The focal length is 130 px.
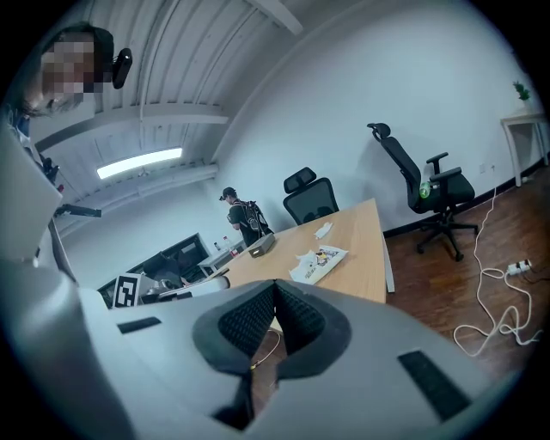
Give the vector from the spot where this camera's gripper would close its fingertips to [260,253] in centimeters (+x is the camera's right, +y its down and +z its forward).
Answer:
(-8.4, 18.7, 75.2)

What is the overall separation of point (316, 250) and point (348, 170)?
129.3 cm

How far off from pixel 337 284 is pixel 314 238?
0.377 m

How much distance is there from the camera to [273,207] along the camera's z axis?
7.492 ft

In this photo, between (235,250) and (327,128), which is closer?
(235,250)

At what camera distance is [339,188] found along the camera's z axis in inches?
59.27

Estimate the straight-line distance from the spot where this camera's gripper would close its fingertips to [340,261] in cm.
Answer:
34.2

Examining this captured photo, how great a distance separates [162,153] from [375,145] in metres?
2.648

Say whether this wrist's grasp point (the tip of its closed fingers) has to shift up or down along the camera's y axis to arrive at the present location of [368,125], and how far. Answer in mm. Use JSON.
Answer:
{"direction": "up", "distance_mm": 861}

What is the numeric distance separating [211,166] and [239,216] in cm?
177.7

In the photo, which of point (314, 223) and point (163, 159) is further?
point (163, 159)

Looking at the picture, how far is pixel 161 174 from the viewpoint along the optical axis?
2.036m

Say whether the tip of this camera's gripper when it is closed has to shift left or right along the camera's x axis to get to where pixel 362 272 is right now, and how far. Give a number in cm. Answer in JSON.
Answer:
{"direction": "right", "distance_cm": 22.3}

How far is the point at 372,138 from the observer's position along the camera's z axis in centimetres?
106.2

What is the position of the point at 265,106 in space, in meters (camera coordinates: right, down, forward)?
(-0.122, -1.631, 1.567)

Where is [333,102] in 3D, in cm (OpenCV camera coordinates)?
(66.8, -130.9, 111.1)

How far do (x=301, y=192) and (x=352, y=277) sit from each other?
1141mm

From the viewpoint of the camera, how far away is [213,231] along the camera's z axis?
3.009m

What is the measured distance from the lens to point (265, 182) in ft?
7.120

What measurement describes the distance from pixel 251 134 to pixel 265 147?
366 millimetres

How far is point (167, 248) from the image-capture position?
7.337ft

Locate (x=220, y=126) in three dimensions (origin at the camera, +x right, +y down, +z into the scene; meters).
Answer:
(-1.012, -1.715, 2.048)

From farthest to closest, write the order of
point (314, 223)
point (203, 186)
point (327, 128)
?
point (203, 186), point (327, 128), point (314, 223)

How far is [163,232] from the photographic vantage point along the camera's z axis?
2.257m

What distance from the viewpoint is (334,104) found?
1113 millimetres

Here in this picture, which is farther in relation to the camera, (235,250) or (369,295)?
(235,250)

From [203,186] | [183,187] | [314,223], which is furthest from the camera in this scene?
[203,186]
